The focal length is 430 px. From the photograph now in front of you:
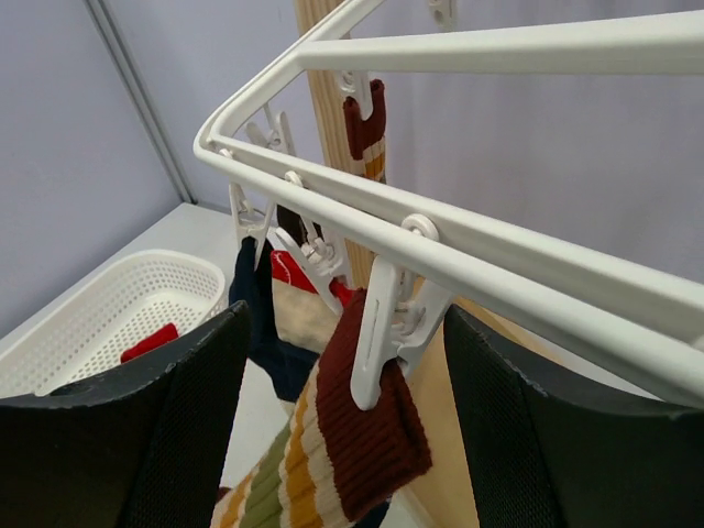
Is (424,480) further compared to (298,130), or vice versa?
(298,130)

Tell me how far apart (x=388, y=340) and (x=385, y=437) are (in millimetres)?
30

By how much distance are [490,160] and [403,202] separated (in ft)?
1.584

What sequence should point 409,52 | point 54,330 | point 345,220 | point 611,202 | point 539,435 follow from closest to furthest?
point 539,435 → point 345,220 → point 409,52 → point 611,202 → point 54,330

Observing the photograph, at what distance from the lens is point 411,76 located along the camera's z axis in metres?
0.544

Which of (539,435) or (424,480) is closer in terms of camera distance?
(539,435)

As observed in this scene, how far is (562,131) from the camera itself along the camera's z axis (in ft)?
1.614

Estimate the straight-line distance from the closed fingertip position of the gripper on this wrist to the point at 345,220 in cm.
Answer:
3.5

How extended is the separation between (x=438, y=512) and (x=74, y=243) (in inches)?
31.54

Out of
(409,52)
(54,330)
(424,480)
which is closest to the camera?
(409,52)

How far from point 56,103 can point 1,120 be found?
89 mm

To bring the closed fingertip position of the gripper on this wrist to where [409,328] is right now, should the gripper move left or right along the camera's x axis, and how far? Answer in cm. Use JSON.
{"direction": "right", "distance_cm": 2.1}

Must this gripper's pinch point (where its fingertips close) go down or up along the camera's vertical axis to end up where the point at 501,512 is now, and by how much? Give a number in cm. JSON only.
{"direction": "down", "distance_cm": 3.7}

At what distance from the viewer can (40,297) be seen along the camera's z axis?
31.53 inches

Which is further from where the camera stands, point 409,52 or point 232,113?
point 232,113

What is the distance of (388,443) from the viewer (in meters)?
0.132

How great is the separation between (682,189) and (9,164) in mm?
963

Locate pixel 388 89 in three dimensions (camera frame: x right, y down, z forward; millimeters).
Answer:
(47, -232, 573)

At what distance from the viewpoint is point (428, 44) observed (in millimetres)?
185

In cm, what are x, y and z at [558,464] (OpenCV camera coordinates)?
(3.3, 3.2, 6.9)

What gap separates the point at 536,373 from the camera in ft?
0.288

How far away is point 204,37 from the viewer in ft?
2.233

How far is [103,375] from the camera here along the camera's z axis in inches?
3.43

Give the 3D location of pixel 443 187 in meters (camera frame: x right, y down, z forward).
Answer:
(0.132, -0.111, 0.629)

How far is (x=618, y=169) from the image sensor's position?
48.7 centimetres

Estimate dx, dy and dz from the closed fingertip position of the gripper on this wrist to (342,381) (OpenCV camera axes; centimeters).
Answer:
(-0.1, 2.4, 0.3)

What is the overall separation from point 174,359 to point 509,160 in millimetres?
536
